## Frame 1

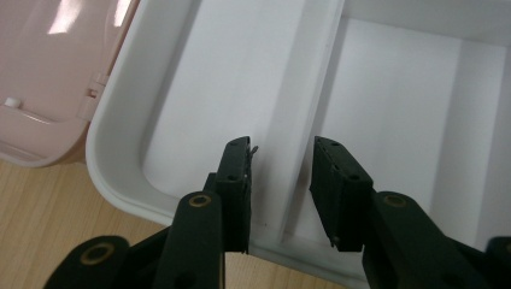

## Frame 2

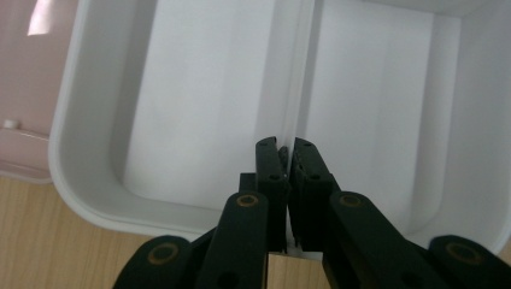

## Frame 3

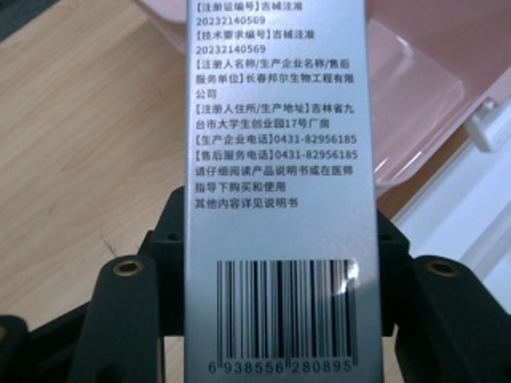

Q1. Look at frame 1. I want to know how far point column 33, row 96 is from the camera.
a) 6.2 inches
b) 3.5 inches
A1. a

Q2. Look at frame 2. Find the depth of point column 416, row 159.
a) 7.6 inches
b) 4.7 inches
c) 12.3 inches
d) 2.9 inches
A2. a

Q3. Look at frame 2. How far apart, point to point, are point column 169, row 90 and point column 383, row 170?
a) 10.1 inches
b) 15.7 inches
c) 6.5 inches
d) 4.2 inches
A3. c

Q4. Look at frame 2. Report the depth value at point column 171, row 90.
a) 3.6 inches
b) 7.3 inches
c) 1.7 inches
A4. b

